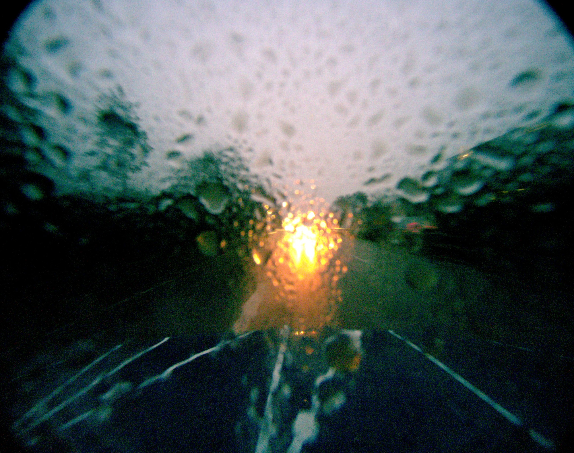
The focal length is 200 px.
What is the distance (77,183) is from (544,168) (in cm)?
4624

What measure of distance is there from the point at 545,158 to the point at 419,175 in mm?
21674

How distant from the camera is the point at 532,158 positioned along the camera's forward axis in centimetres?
2333

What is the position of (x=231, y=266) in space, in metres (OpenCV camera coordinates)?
(-2.60, 1.73, 9.27)

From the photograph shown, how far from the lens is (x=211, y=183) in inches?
1300

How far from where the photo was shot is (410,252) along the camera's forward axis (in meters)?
12.2

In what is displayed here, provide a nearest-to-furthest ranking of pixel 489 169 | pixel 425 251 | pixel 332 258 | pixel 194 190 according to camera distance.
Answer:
1. pixel 332 258
2. pixel 425 251
3. pixel 489 169
4. pixel 194 190

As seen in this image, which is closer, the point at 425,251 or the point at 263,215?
the point at 425,251

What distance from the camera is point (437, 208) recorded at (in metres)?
39.0

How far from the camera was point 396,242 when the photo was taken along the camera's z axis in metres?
16.6

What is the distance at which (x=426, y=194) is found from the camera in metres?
45.0

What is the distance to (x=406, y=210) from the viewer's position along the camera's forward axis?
45668mm

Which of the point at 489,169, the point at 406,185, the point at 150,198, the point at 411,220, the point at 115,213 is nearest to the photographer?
the point at 115,213

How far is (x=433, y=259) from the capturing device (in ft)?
31.1

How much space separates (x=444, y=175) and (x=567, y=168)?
4487cm

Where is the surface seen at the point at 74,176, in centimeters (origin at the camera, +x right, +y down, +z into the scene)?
(-1657, -405, 1560)

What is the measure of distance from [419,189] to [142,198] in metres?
48.5

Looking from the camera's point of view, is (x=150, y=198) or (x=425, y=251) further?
(x=150, y=198)

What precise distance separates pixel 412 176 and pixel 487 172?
15.8m

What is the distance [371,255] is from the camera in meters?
10.8

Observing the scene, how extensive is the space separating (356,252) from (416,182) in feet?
137

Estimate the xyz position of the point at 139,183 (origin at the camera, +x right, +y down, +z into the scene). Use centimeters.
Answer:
(-1189, -358, 1608)

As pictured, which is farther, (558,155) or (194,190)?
(194,190)
